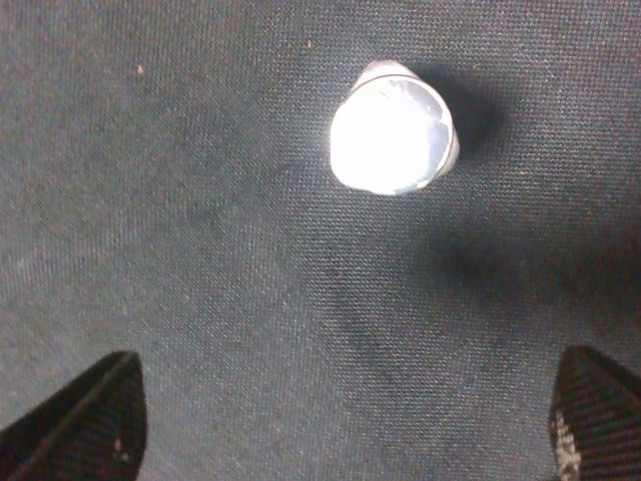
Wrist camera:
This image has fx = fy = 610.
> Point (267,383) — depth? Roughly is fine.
Around 27 cm.
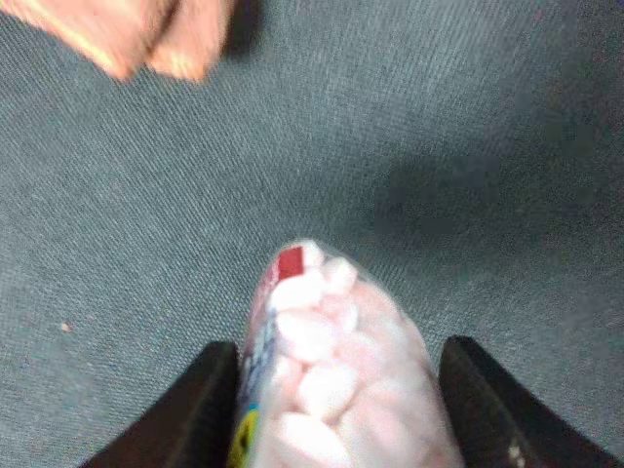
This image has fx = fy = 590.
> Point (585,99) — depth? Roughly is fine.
Around 20 cm.
